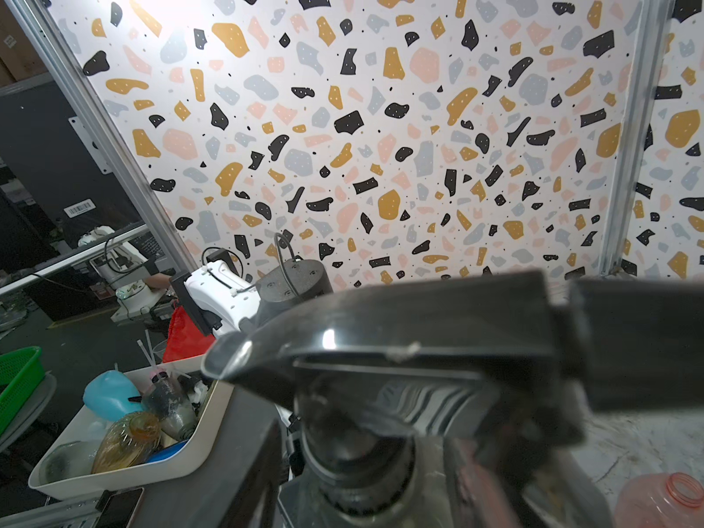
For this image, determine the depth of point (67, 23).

~0.50 metres

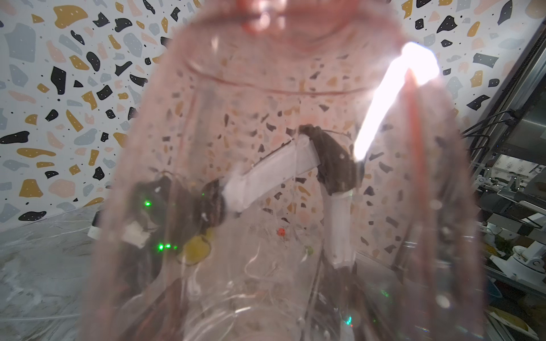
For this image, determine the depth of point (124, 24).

~0.54 metres

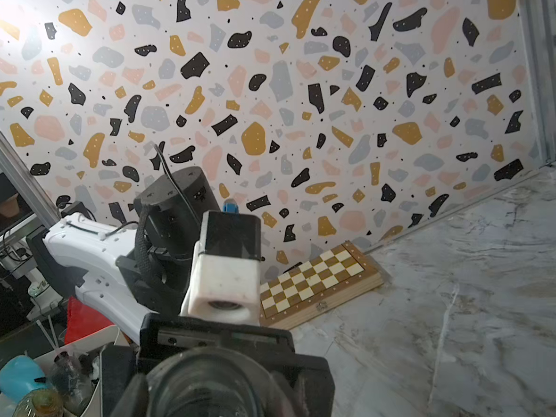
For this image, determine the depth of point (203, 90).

~0.64 metres

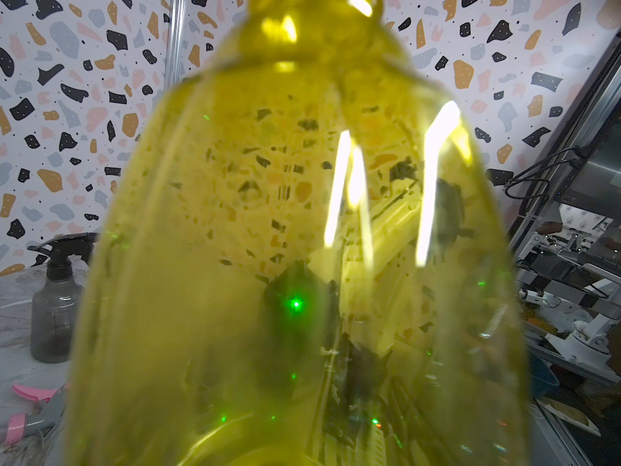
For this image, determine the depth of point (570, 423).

~0.76 metres

